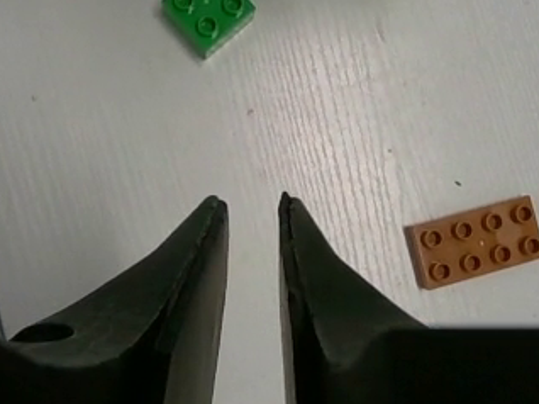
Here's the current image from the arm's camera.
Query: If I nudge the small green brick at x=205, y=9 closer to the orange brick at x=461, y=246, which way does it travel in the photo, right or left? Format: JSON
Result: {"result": "right"}
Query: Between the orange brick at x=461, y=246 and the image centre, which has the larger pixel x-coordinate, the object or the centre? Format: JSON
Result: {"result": "the object"}
